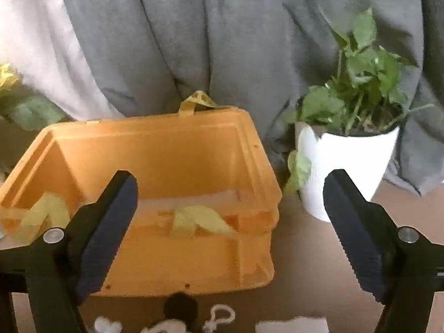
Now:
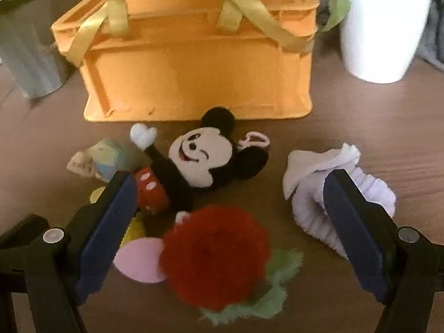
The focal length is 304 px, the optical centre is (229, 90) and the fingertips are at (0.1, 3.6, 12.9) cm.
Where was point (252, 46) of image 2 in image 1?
[210, 241]
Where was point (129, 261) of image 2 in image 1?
out of view
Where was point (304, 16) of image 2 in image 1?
[263, 214]
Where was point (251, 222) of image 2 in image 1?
out of view
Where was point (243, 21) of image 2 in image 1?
[199, 230]
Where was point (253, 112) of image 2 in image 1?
[215, 287]
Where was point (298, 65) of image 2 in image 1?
[258, 242]
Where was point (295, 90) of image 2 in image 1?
[257, 261]
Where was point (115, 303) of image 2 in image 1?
out of view
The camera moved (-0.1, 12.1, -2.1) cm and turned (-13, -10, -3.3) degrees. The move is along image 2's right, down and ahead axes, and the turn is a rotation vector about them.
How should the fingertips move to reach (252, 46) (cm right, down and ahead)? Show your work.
In image 1: (210, 241)
Lens distortion: too large to triangulate
Depth ≈ 30.0 cm
Right of the camera = (x - centre x) × depth / focal length = (252 - 229) × 30.0 / 304 = 2.3 cm
Down from the camera = (y - centre y) × depth / focal length = (46 - 90) × 30.0 / 304 = -4.3 cm
Offset = (right, down, depth) - fingertips = (2.3, -4.3, 30.0) - (0.1, 3.6, 12.9) = (2.2, -7.9, 17.1) cm
Between the fingers? no
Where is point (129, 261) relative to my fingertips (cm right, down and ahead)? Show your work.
In image 1: out of view, so can't triangulate
Depth ≈ 19.7 cm
Right of the camera ≈ -7.7 cm
Down from the camera ≈ 13.1 cm
Offset = (right, down, depth) - fingertips = (-7.7, 13.1, 19.7) - (0.1, 3.6, 12.9) = (-7.8, 9.5, 6.8) cm
Between the fingers? no
